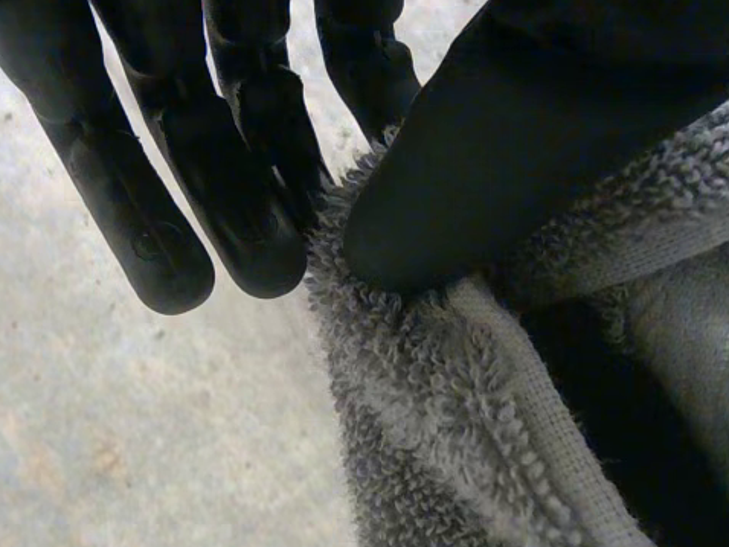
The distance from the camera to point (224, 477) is 0.620 m.
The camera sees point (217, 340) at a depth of 0.654 m.
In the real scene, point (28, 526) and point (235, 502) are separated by 0.205 m, point to point.
